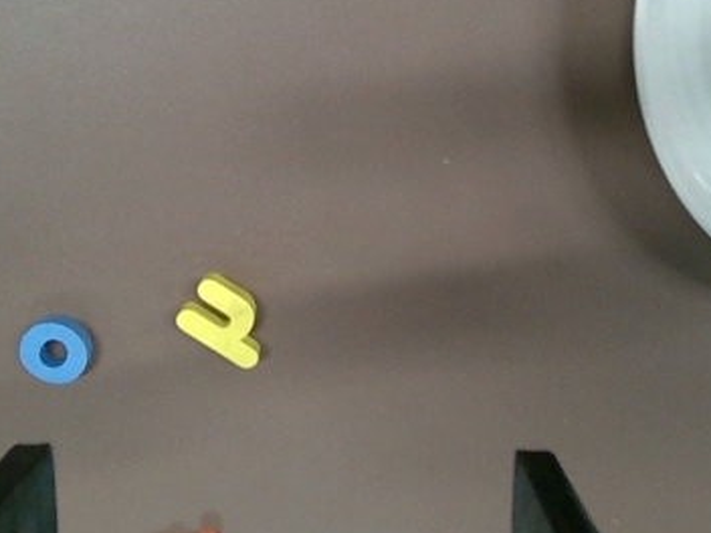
<question>Is point (91, 277) at a shallower depth than the beige plate at (701, 39)?</question>
<answer>no</answer>
<question>what depth is point (419, 328) at
Round it.</question>
<answer>Estimated at 0.30 m.</answer>
<question>How far does the camera sit from point (677, 208)? Round it.</question>
<answer>I'd say 0.28 m.</answer>
<question>What distance is point (467, 67) from the camera at? Round it.</question>
<answer>It's 0.26 m away.</answer>
